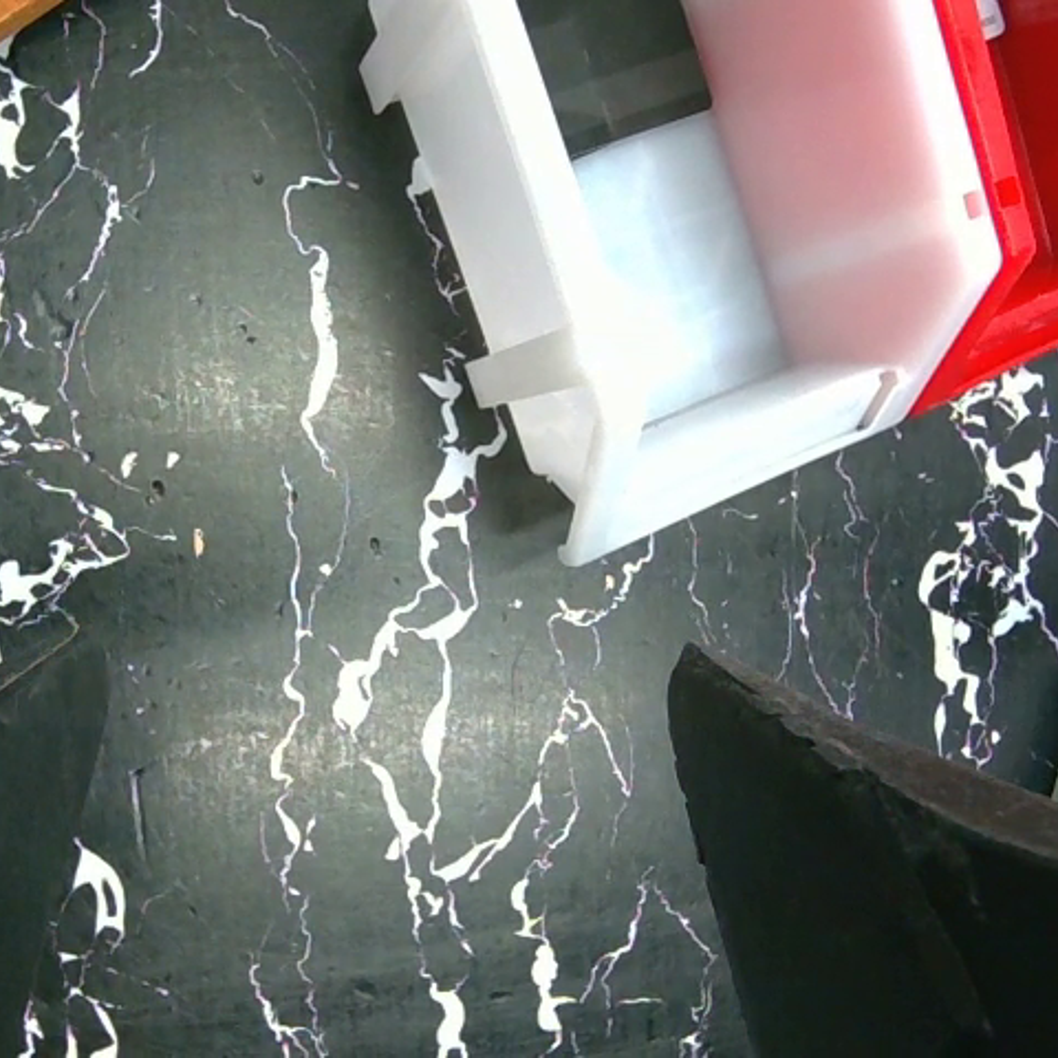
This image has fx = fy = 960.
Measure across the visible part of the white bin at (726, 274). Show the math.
Actual span ≈ 13.1 cm
Edges: (469, 284), (961, 110)
Span in the image = √((961 - 469)² + (284 - 110)²) = 522 px
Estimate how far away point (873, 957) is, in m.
0.085
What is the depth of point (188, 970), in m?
0.273
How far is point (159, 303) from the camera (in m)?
0.262
